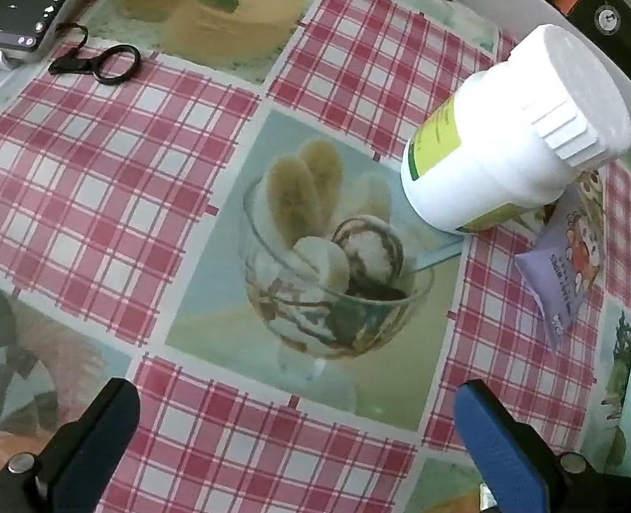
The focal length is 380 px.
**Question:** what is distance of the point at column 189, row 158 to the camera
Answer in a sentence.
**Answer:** The camera is 15.2 cm from the point at column 189, row 158.

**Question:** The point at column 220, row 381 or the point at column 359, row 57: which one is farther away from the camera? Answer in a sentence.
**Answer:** The point at column 359, row 57 is further.

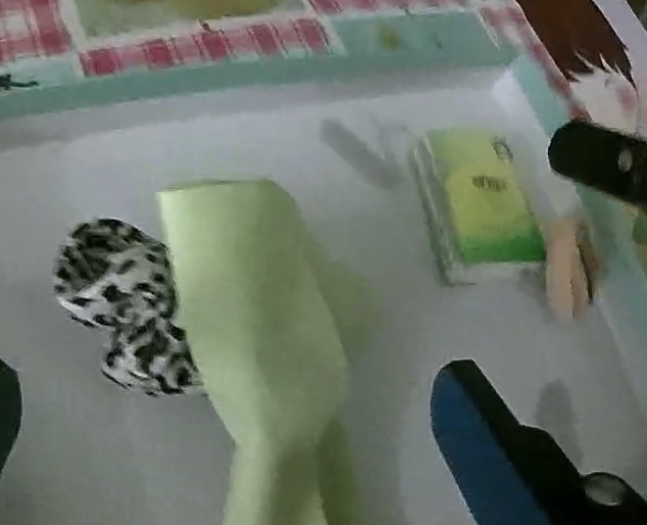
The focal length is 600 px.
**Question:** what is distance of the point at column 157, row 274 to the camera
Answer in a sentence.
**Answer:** The camera is 14.4 cm from the point at column 157, row 274.

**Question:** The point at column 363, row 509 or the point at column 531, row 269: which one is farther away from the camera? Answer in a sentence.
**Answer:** The point at column 531, row 269 is further.

